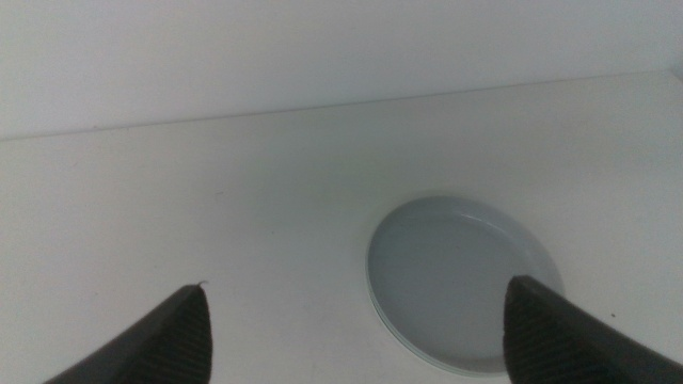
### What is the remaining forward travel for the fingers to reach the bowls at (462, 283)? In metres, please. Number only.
0.317

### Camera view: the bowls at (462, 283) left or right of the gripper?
right

